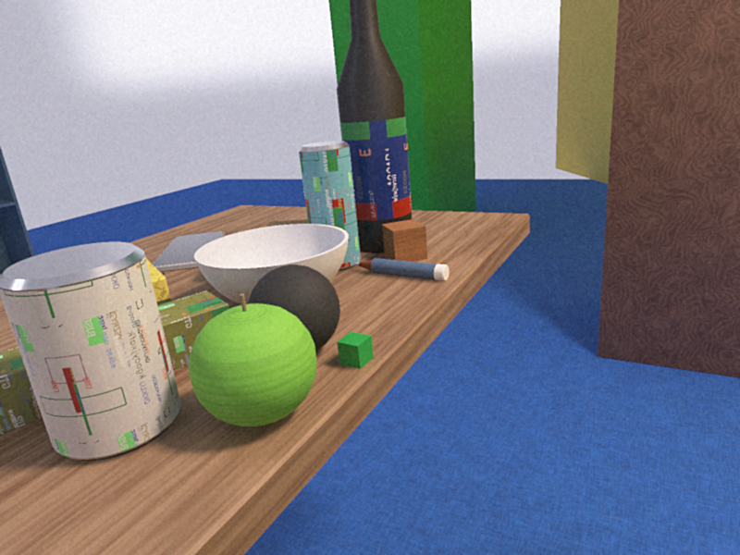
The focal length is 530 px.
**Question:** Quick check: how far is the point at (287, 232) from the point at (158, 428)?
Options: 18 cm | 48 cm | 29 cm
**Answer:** 29 cm

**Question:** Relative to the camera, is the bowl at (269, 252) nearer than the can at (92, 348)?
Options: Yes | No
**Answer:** No

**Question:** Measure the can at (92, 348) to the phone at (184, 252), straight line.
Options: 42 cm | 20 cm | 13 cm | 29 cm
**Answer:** 42 cm

